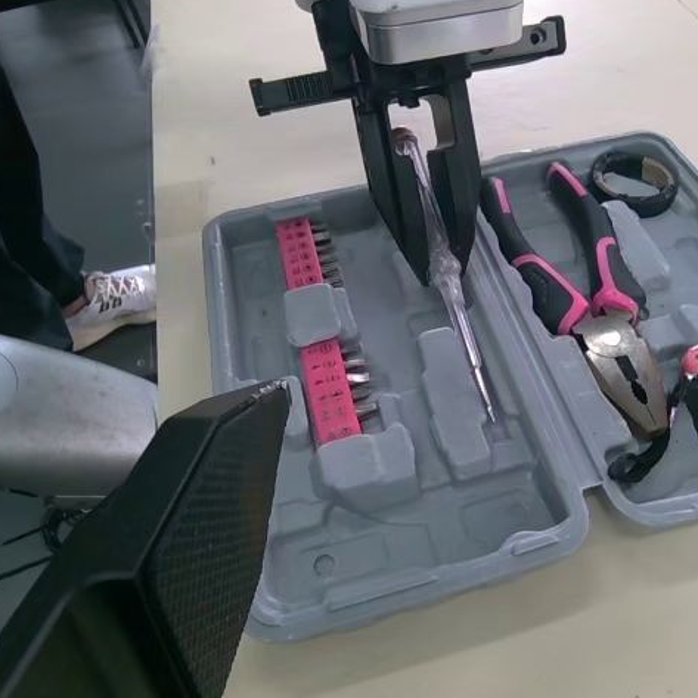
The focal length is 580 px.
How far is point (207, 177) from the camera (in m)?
0.33
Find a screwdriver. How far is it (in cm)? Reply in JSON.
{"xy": [443, 263], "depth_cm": 23.7}
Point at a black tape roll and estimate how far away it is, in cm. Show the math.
Position in the image: (632, 166)
Edges: (591, 166), (674, 198)
Span in the image = sqrt((674 - 591)**2 + (198 - 166)**2) = 89 px
Actual span ~ 4.5 cm
Depth = focal length * actual span / span in the image = 580 * 4.5 / 89 = 29.3 cm
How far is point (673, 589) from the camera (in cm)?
19.0
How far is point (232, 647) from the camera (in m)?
0.07
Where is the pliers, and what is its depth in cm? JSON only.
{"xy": [620, 357], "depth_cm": 23.0}
